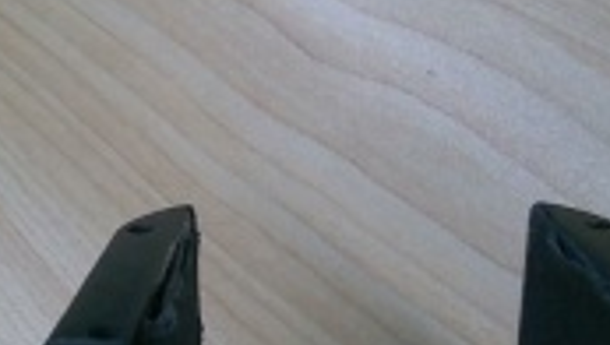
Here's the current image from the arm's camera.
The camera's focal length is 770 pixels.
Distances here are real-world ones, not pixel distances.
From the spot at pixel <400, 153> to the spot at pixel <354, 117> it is 0.012 metres.
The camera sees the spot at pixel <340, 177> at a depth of 0.152 metres.
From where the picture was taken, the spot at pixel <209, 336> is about 0.144 metres away.
